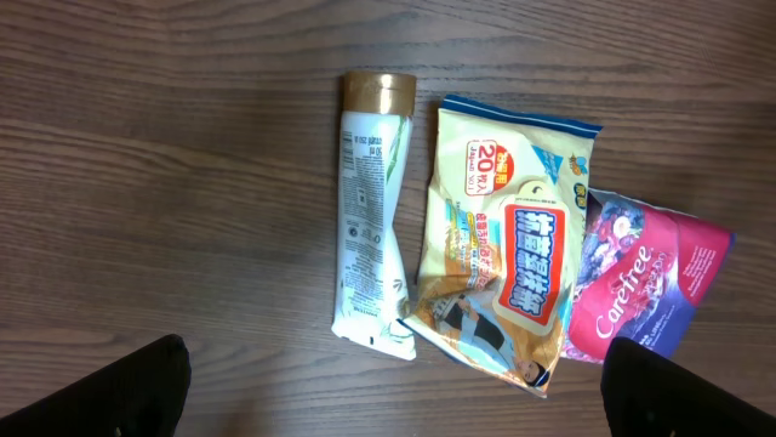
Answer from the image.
**Question:** In this wrist photo, which way must the yellow packet at pixel (507, 189) be shifted sideways to sit at the horizontal centre?
**Answer:** left

**Question:** Which way must the shiny gold cap at pixel (378, 91) move to reach the yellow packet at pixel (507, 189), left or right?
**Answer:** right

**Question:** If the robot picked up the shiny gold cap at pixel (378, 91) and carried it over to the tube at pixel (372, 299), would it move up or down in the image?
**Answer:** down

**Question:** Which way, up or down in the image, would the yellow packet at pixel (507, 189) have to slide to end up at the shiny gold cap at pixel (378, 91)?
**Answer:** up

**Question:** For the gripper to line itself up with the tube at pixel (372, 299), does it need to move left or right?
**Answer:** left

